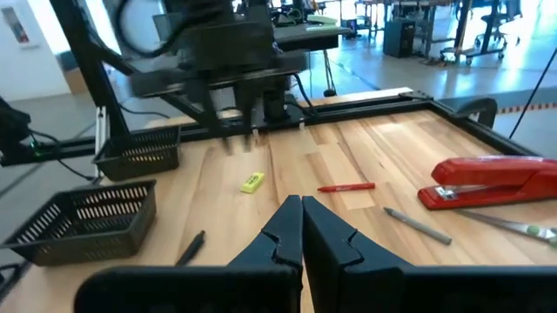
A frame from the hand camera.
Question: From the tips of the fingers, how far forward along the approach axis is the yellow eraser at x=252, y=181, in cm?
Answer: approximately 33.7 centimetres

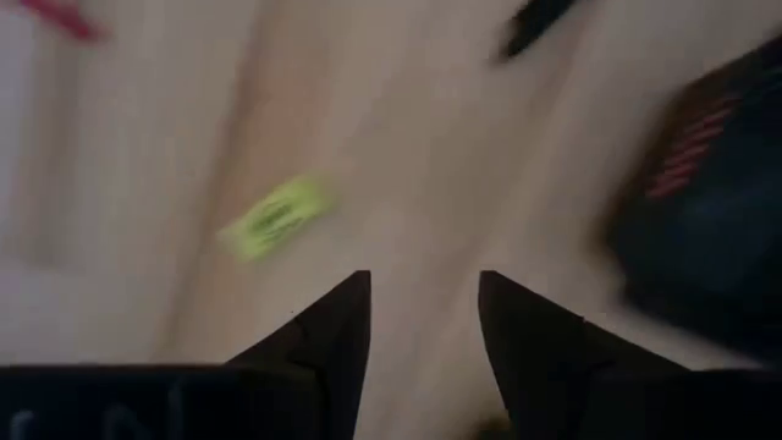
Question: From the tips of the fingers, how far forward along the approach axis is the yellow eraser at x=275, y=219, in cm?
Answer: approximately 8.9 centimetres

